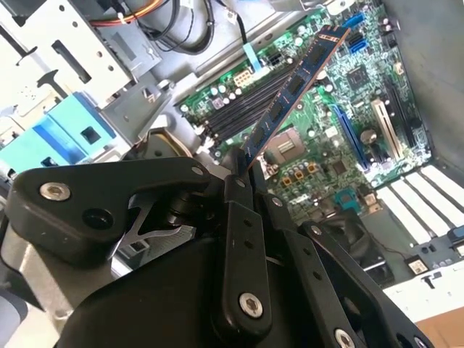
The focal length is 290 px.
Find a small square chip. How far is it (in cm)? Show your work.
Location: (358, 77)
Endpoints: (353, 69), (363, 86)
Apparent span = sqrt((363 - 353)^2 + (86 - 69)^2) = 20 px
Actual span: about 2.2 cm
Distance = focal length * actual span / apparent span = 290 * 2.2 / 20 = 31.9 cm
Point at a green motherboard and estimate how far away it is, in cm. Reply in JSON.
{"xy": [353, 134], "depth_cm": 35.1}
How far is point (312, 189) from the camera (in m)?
0.402
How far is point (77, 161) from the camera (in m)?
0.211
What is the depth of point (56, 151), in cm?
20.6
